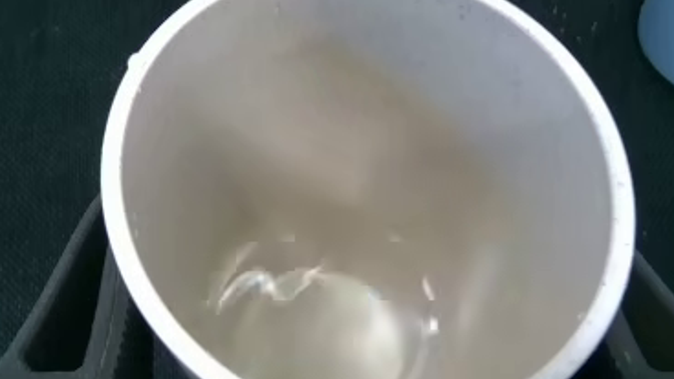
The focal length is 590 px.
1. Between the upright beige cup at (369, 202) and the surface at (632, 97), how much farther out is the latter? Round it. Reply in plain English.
From the viewpoint, the surface at (632, 97) is farther than the upright beige cup at (369, 202) by approximately 0.08 metres.
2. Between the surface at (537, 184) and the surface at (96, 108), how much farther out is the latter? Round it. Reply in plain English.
From the viewpoint, the surface at (96, 108) is farther than the surface at (537, 184) by approximately 0.09 metres.
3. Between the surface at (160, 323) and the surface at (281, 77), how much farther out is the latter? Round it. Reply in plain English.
From the viewpoint, the surface at (281, 77) is farther than the surface at (160, 323) by approximately 0.05 metres.
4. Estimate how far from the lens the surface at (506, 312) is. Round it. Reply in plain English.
The distance from the camera to the surface at (506, 312) is 0.11 metres.
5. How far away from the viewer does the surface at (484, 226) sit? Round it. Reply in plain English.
From the look of it, the surface at (484, 226) is 0.12 metres from the camera.
